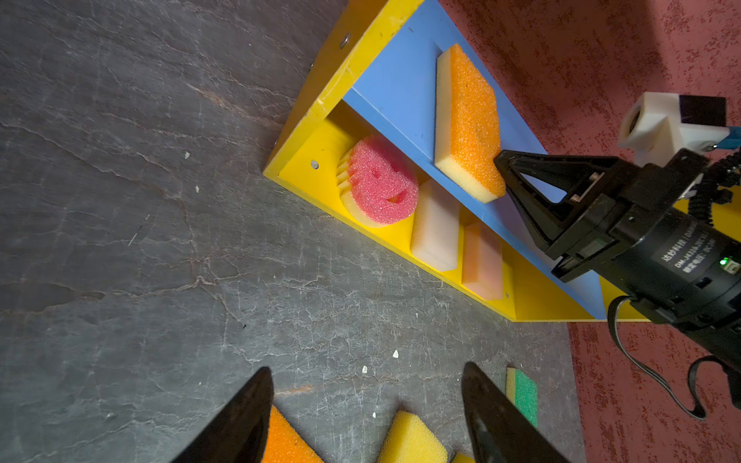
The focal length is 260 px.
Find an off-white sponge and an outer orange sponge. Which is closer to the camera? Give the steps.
Off-white sponge: at (433, 246), depth ≈ 34.6 cm
Outer orange sponge: at (467, 119), depth ≈ 20.7 cm
Compare the depths: 20.7 < 34.6
Answer: outer orange sponge
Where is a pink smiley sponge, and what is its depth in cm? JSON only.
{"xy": [376, 179], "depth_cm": 29.3}
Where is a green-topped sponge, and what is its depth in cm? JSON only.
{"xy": [521, 386], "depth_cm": 43.9}
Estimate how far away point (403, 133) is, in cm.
18.5
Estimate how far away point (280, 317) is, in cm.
24.2
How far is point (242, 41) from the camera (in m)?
0.286
